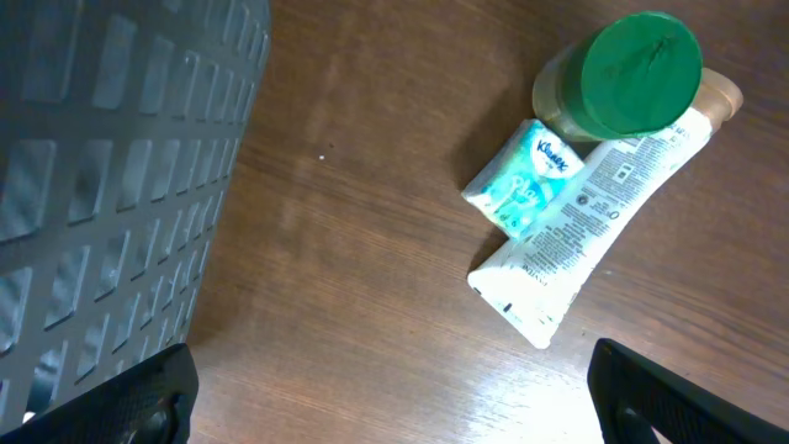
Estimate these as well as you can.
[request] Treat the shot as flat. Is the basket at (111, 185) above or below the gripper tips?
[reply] The basket at (111, 185) appears above the gripper tips in the shot.
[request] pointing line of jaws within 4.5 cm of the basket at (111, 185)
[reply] No.
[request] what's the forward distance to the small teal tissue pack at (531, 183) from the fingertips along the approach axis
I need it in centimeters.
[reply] Estimated 19.1 cm.
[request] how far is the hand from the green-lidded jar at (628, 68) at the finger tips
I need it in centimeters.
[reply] roughly 21.1 cm
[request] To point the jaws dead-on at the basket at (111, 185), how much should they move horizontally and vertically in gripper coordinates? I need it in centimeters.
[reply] The gripper should go 9.3 cm left and 2.6 cm up.
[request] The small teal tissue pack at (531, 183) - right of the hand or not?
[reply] Yes.
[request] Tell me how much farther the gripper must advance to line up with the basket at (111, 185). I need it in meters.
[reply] Roughly 0.052 m.
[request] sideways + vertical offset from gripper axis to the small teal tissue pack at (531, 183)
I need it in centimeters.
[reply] It's 9.5 cm right and 2.5 cm down.
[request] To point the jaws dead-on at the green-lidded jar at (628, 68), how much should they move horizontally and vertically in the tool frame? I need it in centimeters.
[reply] You'd move 12.7 cm right and 5.3 cm up.
